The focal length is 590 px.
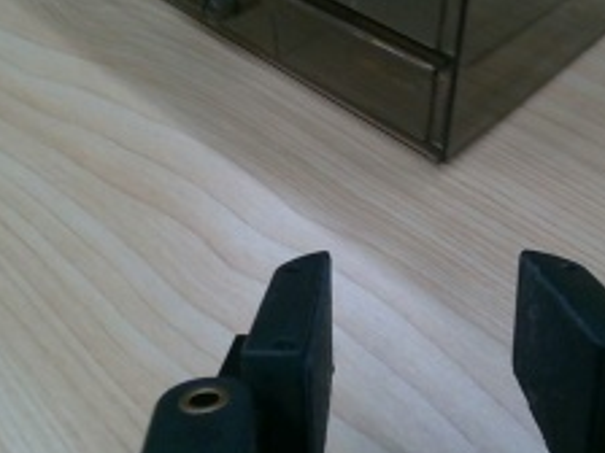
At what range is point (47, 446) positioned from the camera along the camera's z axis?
142 mm

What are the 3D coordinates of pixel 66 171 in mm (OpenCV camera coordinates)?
(-76, -18, 204)

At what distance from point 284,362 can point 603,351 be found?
3.8 cm

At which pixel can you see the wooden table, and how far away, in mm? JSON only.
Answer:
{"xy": [6, 206], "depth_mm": 195}

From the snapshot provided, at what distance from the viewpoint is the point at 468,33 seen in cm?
15.7

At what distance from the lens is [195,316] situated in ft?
0.532

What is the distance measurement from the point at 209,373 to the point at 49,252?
66 millimetres

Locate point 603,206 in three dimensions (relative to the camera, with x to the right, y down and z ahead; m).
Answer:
(0.095, -0.007, 0.175)

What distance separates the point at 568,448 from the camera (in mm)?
74

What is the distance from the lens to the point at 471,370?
5.65 inches

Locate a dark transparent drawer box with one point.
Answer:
(398, 4)

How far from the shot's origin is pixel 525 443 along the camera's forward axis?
130 mm

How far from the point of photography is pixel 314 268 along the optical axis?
0.312ft

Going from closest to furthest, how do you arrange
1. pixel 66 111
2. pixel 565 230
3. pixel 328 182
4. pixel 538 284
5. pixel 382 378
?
pixel 538 284
pixel 382 378
pixel 565 230
pixel 328 182
pixel 66 111

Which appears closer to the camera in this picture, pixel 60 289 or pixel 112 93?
pixel 60 289

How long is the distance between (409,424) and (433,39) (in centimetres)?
10.4

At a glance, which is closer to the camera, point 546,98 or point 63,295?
point 63,295

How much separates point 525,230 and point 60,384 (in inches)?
5.28

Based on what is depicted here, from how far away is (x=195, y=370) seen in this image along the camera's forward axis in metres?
0.152
